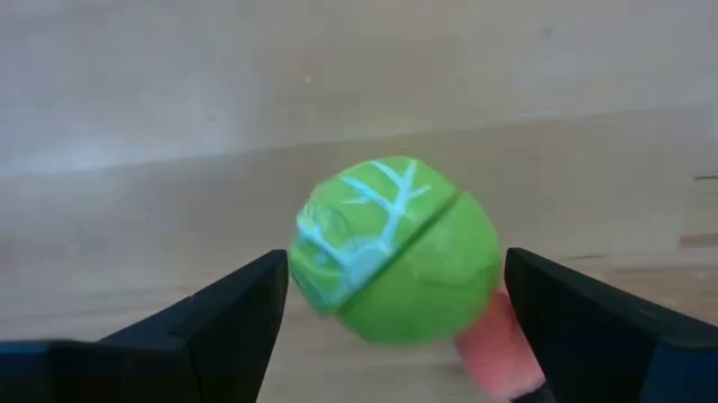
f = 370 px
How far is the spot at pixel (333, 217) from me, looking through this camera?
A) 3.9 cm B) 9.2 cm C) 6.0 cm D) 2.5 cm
B)
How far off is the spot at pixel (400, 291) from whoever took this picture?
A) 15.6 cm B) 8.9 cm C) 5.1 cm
B)
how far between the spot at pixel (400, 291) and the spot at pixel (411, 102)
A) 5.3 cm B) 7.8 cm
A)
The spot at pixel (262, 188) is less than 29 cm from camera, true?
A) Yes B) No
A)
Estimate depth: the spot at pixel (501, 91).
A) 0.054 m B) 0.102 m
B)
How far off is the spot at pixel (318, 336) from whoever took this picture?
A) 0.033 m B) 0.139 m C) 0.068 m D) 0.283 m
B)
